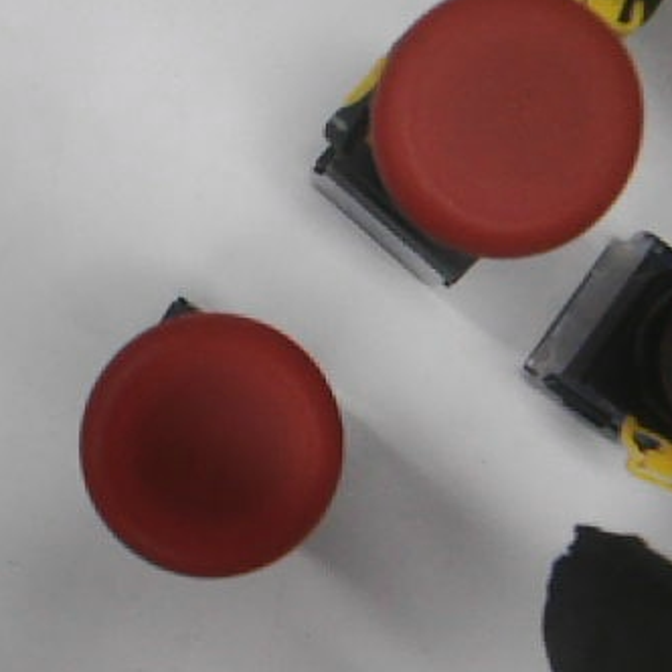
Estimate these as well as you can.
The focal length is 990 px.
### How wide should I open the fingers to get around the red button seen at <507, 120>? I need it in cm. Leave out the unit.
3.8

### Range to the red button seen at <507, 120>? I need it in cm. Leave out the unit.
14.0

